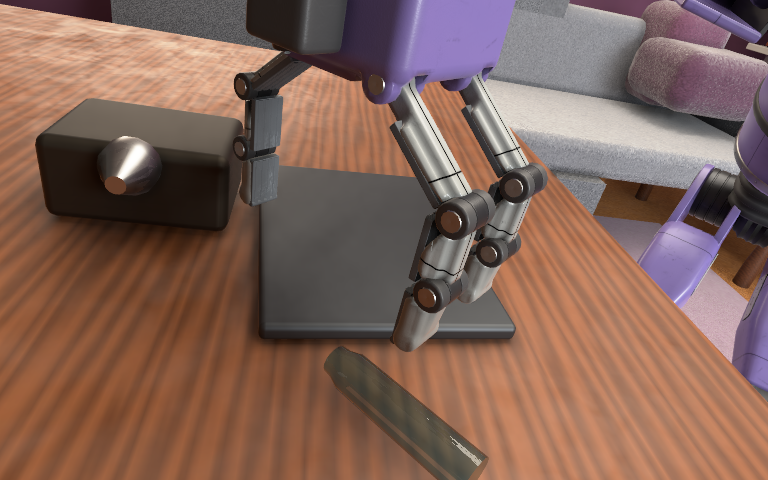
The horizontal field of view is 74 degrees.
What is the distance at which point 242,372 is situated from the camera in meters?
0.263

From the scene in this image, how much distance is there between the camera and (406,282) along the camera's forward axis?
339 mm

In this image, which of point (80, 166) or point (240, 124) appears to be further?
point (240, 124)

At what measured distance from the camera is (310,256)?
344mm

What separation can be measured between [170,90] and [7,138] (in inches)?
8.37

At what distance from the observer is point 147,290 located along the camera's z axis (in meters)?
0.302

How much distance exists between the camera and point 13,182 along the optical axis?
37.5cm

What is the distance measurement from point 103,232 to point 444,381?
246mm

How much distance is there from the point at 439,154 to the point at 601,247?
333 millimetres

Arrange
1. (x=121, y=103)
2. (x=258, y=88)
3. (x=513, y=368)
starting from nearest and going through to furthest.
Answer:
(x=258, y=88) → (x=513, y=368) → (x=121, y=103)

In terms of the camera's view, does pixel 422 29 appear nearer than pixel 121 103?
Yes

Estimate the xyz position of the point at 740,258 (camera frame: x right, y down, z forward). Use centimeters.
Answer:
(177.8, 9.2, 253.1)

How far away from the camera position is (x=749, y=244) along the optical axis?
2.708 meters

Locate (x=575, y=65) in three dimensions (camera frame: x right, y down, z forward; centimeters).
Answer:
(92.5, -84.3, 245.1)

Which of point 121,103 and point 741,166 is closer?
point 121,103

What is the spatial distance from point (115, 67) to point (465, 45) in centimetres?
59.9

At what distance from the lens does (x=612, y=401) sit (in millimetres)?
296

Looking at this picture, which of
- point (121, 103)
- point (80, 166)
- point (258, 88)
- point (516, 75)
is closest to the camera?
point (258, 88)

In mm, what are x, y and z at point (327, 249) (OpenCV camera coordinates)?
(-40, 7, 355)

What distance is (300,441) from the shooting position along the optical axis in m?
0.235

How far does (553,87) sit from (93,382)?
2592 mm

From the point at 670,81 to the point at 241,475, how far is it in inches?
94.39

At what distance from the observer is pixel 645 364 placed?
33.1 cm
